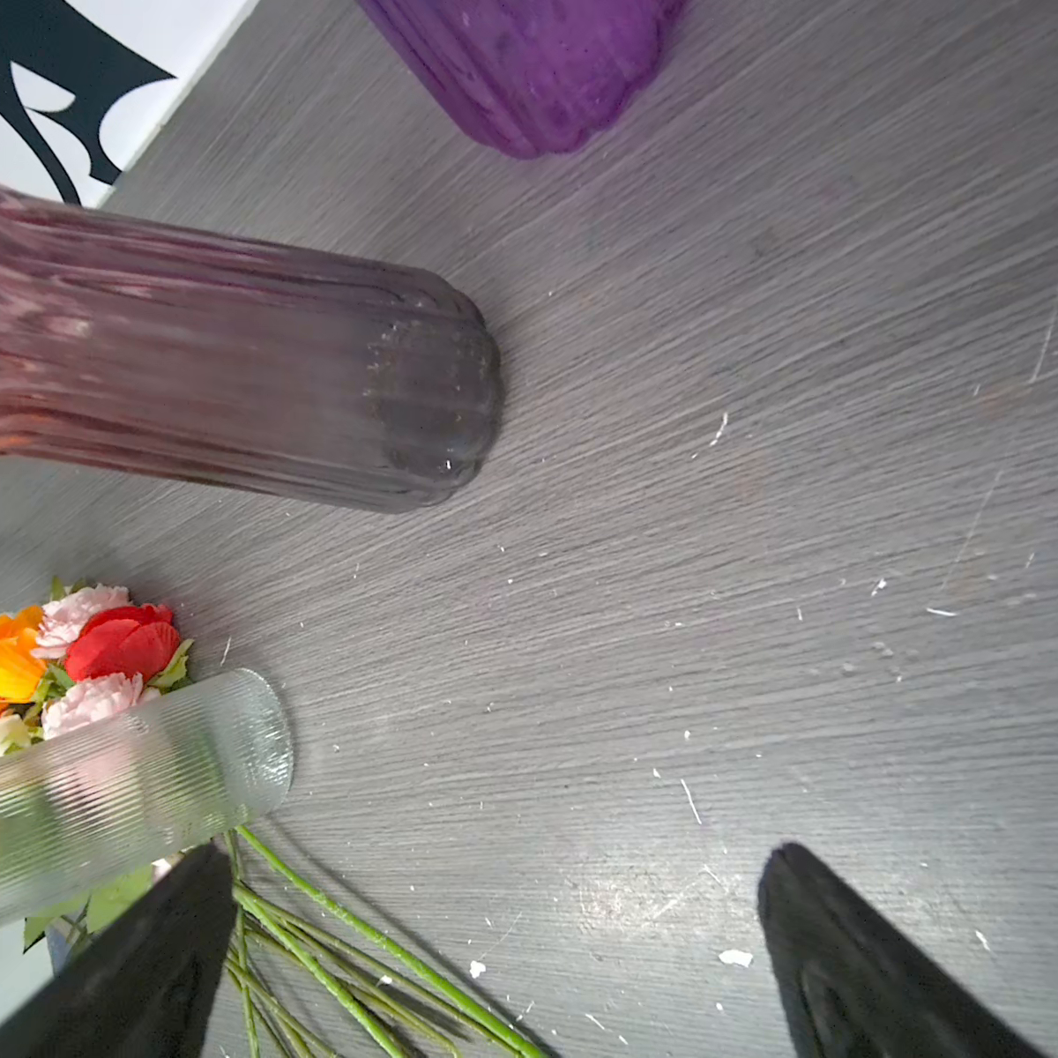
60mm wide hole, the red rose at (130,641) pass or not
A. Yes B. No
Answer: A
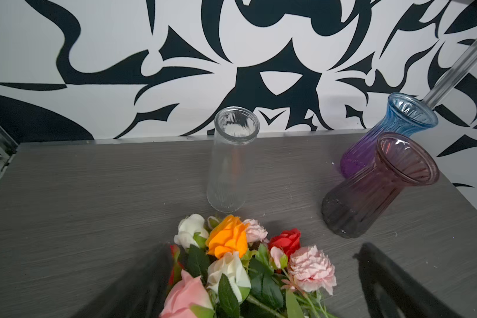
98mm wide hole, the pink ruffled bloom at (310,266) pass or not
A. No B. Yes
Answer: B
